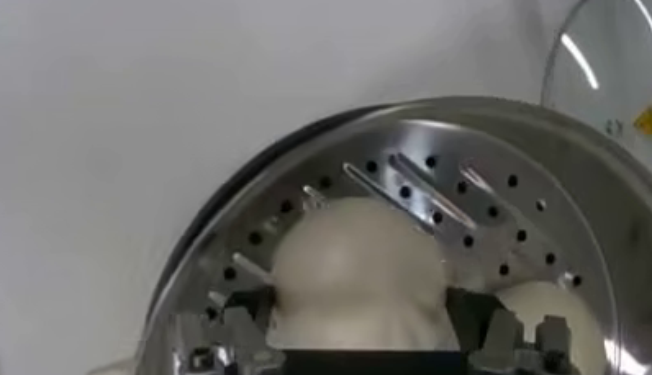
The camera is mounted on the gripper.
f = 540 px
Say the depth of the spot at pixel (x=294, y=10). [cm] 43.5cm.
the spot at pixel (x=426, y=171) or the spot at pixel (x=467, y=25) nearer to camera The spot at pixel (x=426, y=171).
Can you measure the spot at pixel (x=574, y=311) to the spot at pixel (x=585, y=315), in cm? 0.9cm.
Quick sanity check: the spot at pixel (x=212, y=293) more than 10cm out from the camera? Yep.
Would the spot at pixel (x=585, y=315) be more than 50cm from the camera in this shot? Nope.
